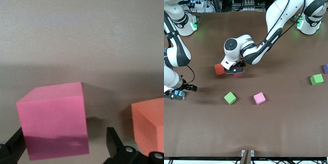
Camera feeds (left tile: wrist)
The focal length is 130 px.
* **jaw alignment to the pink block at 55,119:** 0.7 cm left, 3.5 cm up
